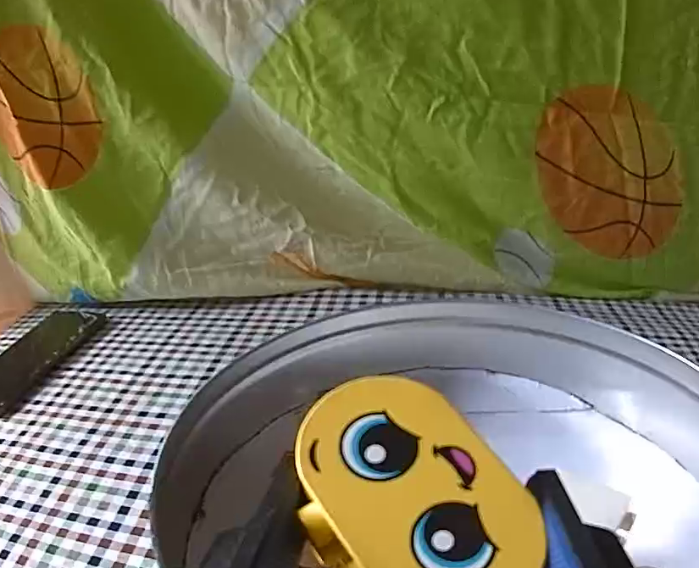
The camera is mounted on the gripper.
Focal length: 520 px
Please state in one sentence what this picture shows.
The picture shows a yellow object with a cartoon face in a round metal pan on a checkered surface, with a basketball-patterned cloth hanging behind it.

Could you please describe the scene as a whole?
A large round metal pan rests on a checkered surface, and a yellow object with big cartoon eyes and an open mouth is seen over it, along with dark parts and a whitish item. A dark, phone-like device lies on the surface to the left of the pan. Behind everything hangs a green and pale cloth printed with orange basketballs.

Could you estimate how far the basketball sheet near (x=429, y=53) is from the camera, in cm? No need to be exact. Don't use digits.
Thirty-eight centimetres

